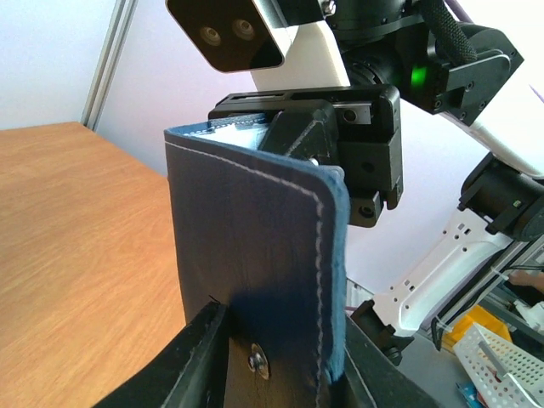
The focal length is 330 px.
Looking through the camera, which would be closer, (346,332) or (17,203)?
(346,332)

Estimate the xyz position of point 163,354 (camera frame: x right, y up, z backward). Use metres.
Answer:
(-0.020, -0.029, -0.062)

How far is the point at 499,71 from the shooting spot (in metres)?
0.219

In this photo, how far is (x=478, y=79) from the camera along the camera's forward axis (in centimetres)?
21.6

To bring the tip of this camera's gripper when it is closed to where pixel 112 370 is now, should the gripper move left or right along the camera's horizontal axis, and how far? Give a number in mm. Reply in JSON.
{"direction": "left", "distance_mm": 183}

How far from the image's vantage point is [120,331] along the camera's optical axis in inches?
16.78

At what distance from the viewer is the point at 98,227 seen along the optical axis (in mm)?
556

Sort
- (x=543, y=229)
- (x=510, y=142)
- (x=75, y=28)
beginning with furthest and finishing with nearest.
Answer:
1. (x=75, y=28)
2. (x=543, y=229)
3. (x=510, y=142)

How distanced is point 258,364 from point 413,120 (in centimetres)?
70.4

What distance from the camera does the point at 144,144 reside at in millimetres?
836

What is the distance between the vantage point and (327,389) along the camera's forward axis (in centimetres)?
6.5

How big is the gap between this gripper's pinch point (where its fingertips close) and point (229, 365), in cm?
2.2

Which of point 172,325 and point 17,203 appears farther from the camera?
point 17,203

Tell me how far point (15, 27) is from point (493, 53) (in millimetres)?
699

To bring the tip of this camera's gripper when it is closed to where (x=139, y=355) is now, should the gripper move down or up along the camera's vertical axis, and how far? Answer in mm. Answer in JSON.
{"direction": "down", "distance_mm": 159}

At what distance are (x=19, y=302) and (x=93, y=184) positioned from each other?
298 millimetres

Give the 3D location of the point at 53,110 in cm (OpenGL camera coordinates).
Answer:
(-48.0, 20.2, -73.5)

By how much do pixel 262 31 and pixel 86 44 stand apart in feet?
2.455

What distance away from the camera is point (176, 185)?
105mm

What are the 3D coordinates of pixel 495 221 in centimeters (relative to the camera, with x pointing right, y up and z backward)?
(27.4, -2.4, -39.9)

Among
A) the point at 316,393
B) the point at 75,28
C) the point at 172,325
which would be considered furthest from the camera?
the point at 75,28

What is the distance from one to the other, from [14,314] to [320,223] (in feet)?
1.508

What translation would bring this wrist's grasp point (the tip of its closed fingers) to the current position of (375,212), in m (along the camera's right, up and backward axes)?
(0.052, 0.028, -0.071)

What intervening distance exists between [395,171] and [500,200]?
1.054 ft

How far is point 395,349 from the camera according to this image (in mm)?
474

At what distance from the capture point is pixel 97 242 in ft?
1.739

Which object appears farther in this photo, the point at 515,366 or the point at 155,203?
the point at 515,366
